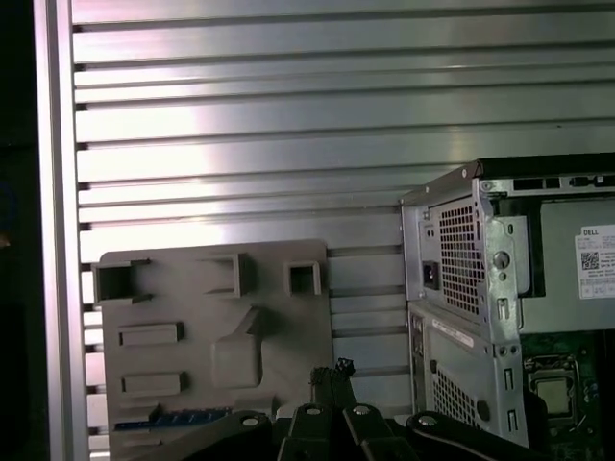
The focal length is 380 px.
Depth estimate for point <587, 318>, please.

~22.1 centimeters.

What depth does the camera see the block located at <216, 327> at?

~36.4 centimeters.

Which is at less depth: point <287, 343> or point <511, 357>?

Point <511, 357>.

